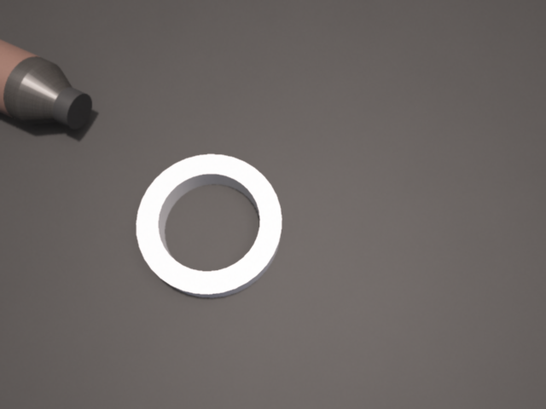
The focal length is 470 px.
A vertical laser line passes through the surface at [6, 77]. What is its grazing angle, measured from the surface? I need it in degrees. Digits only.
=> 75
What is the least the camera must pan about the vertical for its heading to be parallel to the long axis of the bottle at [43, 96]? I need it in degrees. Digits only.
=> 66
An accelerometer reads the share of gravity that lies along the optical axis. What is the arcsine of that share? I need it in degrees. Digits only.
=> 72
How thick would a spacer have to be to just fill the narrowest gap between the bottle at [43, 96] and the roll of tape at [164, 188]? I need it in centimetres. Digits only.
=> 8.2
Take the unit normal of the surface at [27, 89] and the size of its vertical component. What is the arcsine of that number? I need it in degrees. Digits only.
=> 54
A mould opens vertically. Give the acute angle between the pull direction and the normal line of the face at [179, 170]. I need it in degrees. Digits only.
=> 0
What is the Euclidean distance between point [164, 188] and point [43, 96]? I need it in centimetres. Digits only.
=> 11.6
